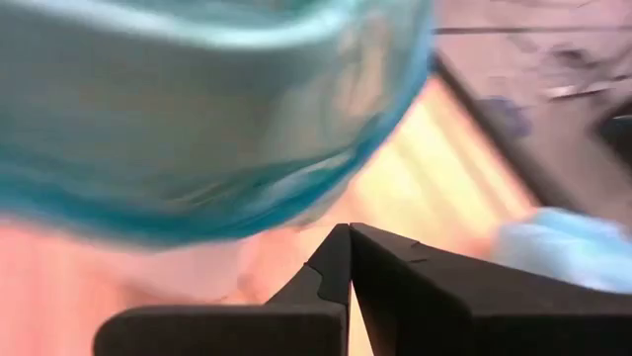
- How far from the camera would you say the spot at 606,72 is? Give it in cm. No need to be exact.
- 251 cm
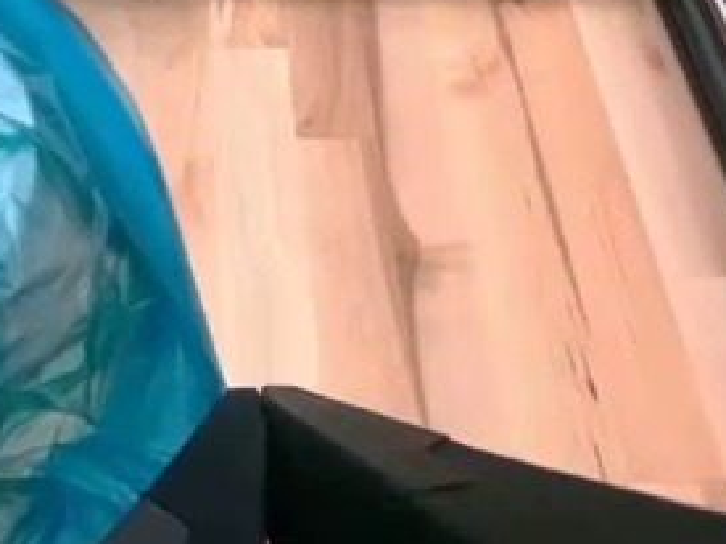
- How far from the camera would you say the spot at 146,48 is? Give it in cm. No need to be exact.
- 48 cm
